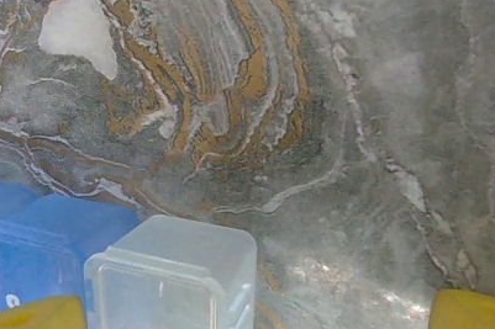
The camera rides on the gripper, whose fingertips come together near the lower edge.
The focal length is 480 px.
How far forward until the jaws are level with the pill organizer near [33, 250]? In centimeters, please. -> 0.7 centimeters ahead.
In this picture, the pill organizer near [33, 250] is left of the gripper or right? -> Left, I think.
